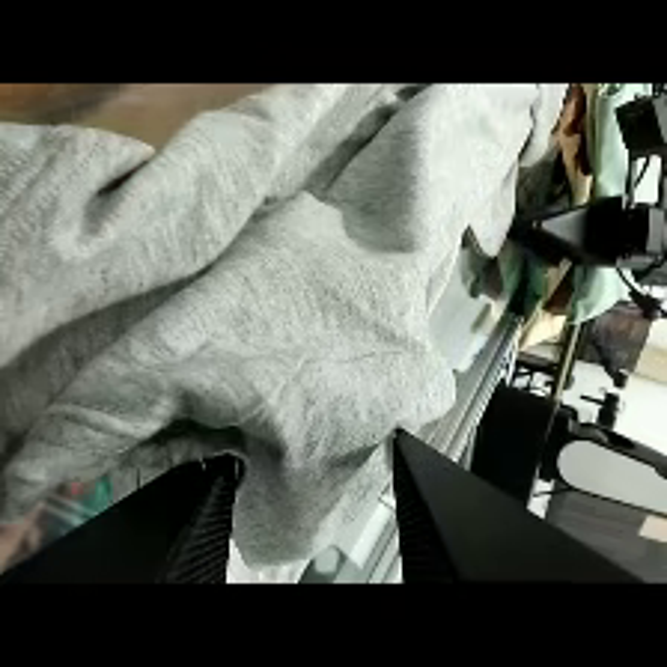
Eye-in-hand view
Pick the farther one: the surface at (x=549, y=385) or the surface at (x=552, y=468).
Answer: The surface at (x=549, y=385).
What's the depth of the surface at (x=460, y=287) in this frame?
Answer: Approx. 26.4 inches.
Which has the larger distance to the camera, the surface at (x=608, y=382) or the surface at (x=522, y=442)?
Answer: The surface at (x=608, y=382).
